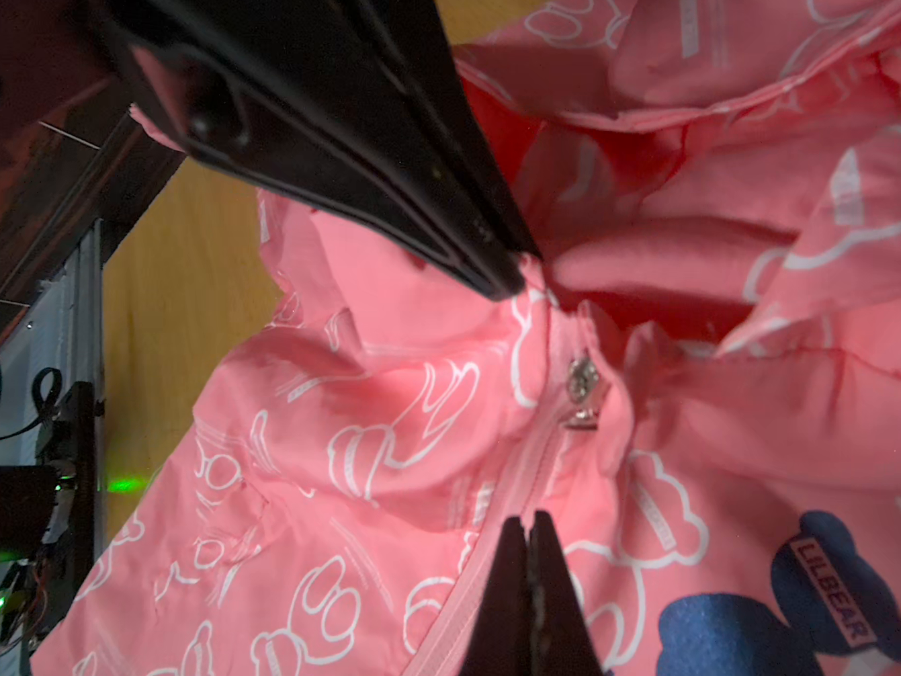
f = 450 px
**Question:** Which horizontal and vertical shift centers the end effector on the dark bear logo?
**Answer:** 0.053 metres to the right, 0.034 metres down.

